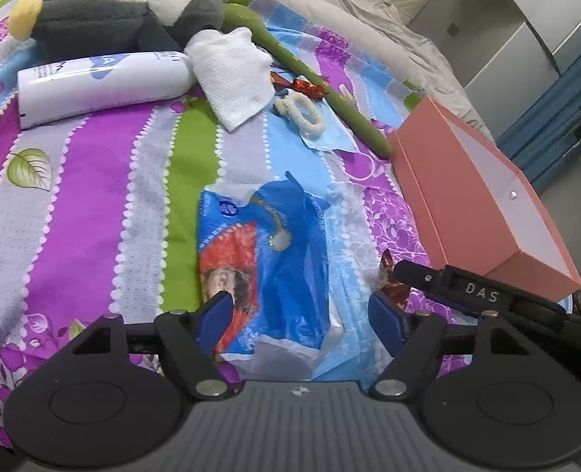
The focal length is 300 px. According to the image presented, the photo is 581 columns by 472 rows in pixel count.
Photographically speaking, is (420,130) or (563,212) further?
(563,212)

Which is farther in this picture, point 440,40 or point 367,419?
point 440,40

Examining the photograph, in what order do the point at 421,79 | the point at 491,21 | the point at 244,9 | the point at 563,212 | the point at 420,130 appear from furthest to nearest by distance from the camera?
the point at 563,212 → the point at 491,21 → the point at 421,79 → the point at 244,9 → the point at 420,130

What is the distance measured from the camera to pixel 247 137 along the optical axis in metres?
0.332

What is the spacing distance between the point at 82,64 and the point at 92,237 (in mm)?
177

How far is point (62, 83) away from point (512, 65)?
7.776ft

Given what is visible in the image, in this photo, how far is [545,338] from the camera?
12.0 centimetres

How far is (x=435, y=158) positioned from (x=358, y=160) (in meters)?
0.111

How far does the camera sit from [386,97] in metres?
0.618

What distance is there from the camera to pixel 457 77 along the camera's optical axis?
5.584 ft

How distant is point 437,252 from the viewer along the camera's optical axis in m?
0.333

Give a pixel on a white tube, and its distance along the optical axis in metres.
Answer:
(100, 86), 0.226 metres

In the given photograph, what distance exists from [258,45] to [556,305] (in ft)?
1.848

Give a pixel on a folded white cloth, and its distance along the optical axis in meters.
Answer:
(232, 78), 0.308 meters

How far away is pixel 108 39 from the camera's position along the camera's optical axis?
0.242 meters

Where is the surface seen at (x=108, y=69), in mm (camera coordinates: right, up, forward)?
(-181, 161, 225)

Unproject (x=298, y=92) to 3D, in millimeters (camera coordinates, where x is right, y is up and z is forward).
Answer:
(10, 197, 388)

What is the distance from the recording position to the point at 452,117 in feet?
1.448

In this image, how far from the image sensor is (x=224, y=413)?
51 millimetres
